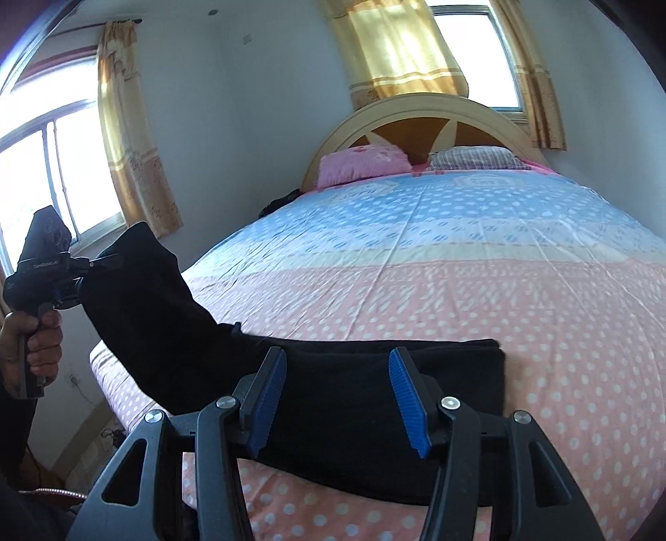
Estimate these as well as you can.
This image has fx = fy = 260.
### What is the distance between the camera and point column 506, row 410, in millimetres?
The camera is 155mm from point column 506, row 410.

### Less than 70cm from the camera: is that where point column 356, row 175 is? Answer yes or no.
No

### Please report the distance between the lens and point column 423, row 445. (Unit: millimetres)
Around 61mm.

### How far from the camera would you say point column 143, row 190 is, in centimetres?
Depth: 109.0cm.

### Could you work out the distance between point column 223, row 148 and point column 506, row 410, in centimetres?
Looks like 232.2cm.

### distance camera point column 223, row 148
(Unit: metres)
Estimated at 1.768m.

